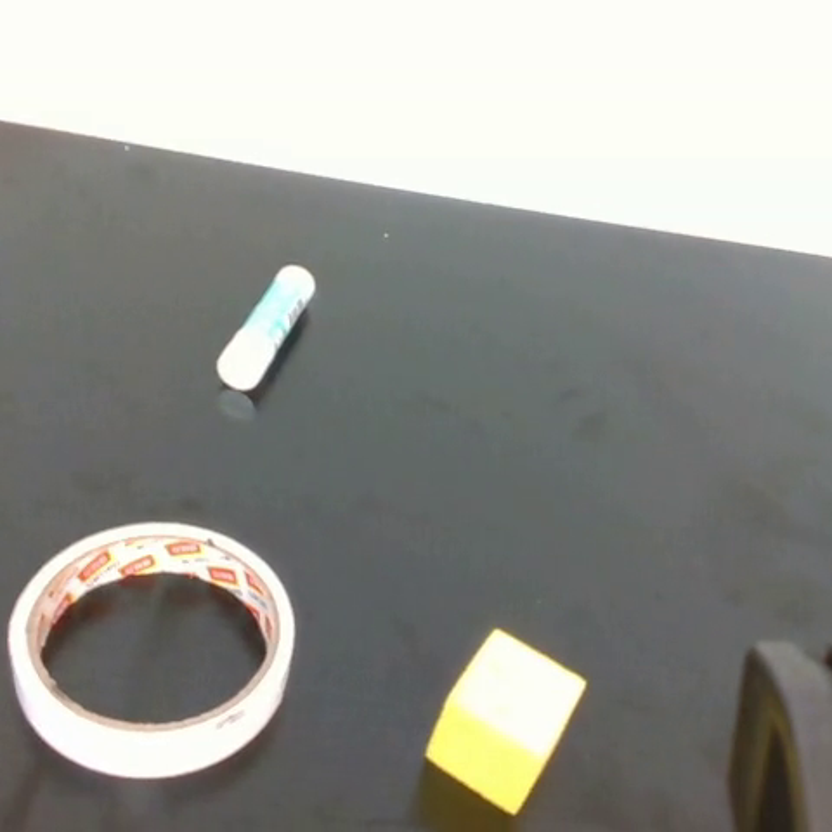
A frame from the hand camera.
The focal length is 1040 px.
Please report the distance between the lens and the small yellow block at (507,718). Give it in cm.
33.6

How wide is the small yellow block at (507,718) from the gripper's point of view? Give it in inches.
1.5

